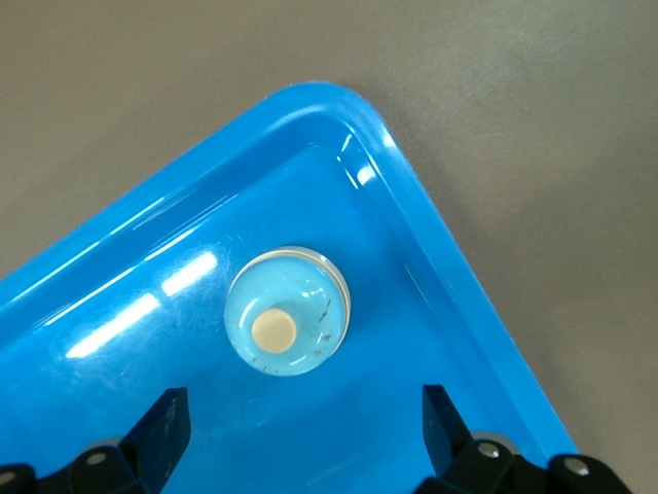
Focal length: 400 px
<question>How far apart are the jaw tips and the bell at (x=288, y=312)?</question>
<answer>About 4 cm straight-line.</answer>
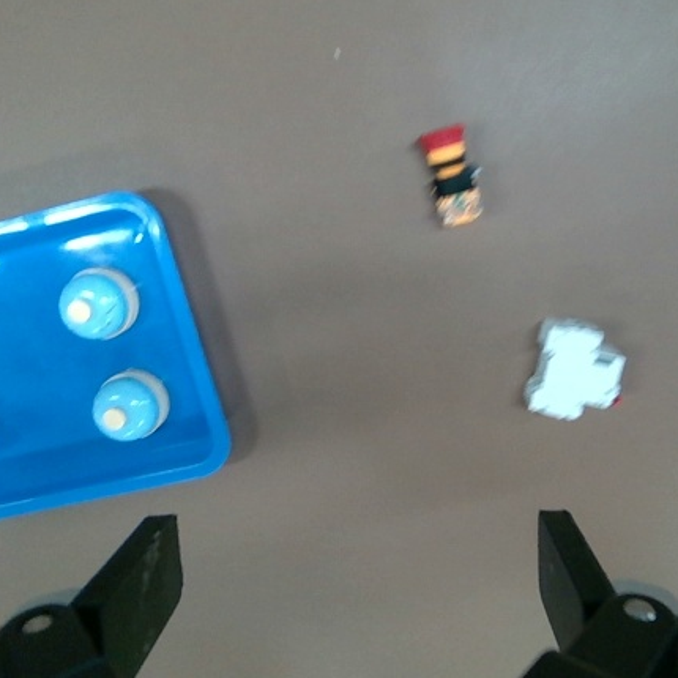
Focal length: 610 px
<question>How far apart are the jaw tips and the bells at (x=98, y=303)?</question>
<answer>About 44 cm straight-line.</answer>
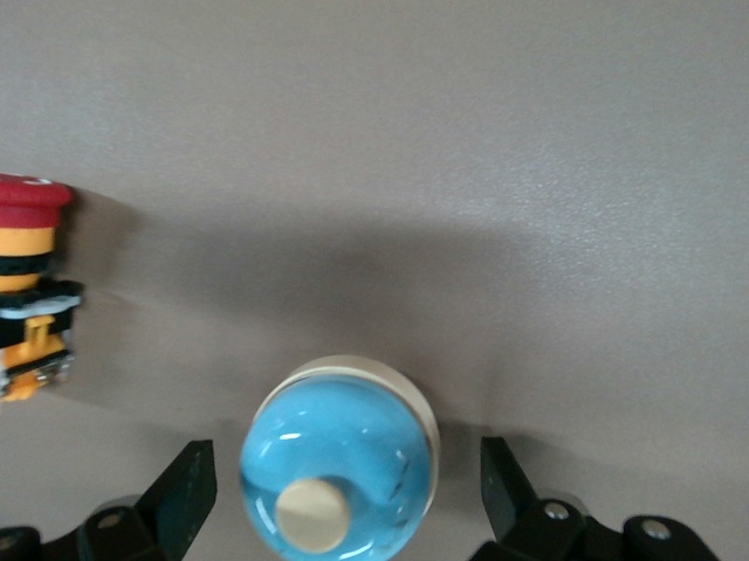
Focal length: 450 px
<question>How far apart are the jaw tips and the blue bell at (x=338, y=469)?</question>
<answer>About 4 cm straight-line.</answer>
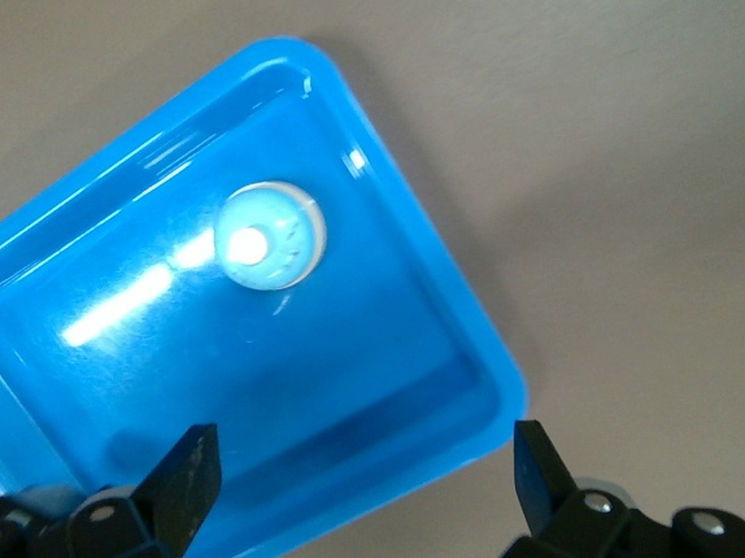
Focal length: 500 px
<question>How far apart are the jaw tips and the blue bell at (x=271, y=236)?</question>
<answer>About 14 cm straight-line.</answer>
